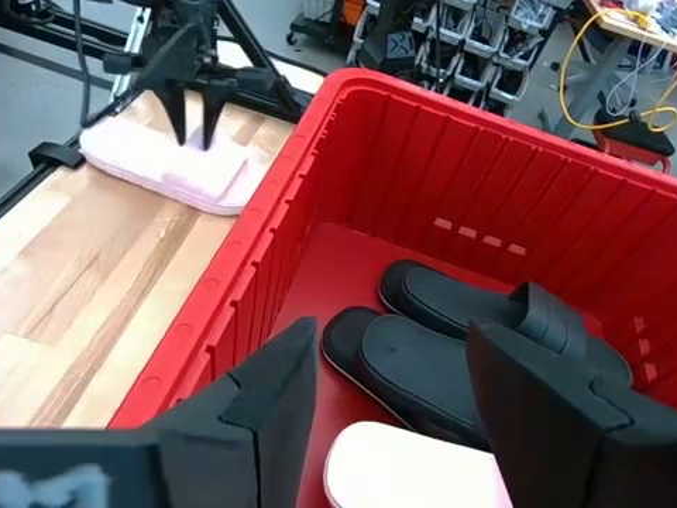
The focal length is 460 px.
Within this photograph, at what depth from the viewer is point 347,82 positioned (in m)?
0.45

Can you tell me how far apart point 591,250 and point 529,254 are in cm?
6.6

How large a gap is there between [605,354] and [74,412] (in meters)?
0.48

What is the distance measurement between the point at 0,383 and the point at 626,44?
8.752 feet

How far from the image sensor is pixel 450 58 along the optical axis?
7.140 ft

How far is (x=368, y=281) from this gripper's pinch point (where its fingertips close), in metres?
0.43

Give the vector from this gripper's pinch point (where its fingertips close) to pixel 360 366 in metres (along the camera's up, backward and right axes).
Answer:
(-0.078, -0.285, 0.007)

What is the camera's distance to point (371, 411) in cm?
42.8

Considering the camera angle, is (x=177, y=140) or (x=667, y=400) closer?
(x=667, y=400)

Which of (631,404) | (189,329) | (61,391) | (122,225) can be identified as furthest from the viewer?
(122,225)

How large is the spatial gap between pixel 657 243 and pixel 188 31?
53.2cm

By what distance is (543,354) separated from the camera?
82 millimetres

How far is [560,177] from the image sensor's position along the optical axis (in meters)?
0.46

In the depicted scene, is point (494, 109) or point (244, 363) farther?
point (494, 109)

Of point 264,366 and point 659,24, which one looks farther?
point 659,24

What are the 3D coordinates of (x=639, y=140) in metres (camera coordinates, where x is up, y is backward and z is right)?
(0.587, -2.309, 1.558)

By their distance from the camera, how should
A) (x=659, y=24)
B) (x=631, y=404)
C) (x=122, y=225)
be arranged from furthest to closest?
(x=659, y=24)
(x=122, y=225)
(x=631, y=404)

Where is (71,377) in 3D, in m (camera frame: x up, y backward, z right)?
(-0.110, -0.406, -0.238)

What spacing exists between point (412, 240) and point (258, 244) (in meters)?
0.32

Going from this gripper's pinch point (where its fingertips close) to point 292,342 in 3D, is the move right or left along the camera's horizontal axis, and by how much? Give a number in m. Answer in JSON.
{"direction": "left", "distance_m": 0.021}

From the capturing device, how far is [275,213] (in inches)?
12.15

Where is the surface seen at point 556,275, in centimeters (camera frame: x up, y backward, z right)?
(-2.7, -54.7, 26.5)

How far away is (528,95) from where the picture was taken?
111.96 inches

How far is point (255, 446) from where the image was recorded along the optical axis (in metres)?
0.06

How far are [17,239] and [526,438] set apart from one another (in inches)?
21.78

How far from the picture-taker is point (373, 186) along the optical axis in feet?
1.73

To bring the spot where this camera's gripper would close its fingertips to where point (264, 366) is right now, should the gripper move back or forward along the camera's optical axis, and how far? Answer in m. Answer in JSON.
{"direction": "back", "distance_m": 0.032}
